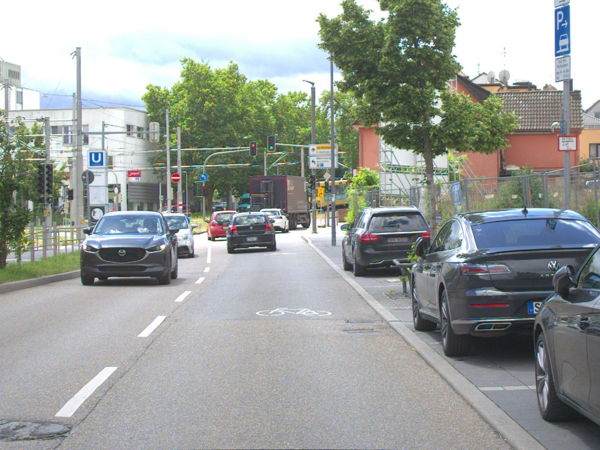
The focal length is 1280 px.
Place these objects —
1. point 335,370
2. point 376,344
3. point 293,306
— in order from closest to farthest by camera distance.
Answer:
point 335,370, point 376,344, point 293,306

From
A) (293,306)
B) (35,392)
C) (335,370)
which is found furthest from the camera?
(293,306)

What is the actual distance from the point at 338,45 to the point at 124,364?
30.4 feet

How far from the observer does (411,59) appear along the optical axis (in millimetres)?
20257

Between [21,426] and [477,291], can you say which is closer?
[21,426]

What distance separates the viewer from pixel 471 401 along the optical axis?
33.3ft

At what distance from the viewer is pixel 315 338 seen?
15.1 metres

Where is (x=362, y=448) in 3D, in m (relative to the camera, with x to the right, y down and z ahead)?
(0.40, 1.43, 8.28)

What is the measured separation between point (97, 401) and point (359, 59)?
11.3m

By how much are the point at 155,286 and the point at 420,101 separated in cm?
739

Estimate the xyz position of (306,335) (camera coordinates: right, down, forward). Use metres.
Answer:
(0.08, 1.31, 15.27)

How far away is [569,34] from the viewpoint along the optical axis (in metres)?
16.7

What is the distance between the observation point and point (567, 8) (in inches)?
642

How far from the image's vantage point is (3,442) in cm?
838

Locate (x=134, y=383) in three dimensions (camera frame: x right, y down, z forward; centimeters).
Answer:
(-145, 138, 1128)

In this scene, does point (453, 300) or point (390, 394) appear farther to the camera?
point (453, 300)

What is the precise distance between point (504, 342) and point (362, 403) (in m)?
2.50

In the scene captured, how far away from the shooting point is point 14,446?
8.34m

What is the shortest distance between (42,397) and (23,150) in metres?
17.4

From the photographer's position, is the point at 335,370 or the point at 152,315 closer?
the point at 335,370

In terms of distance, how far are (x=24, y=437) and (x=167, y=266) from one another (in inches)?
680

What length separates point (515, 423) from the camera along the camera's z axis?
359 inches

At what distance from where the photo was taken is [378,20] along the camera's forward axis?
20.3 meters
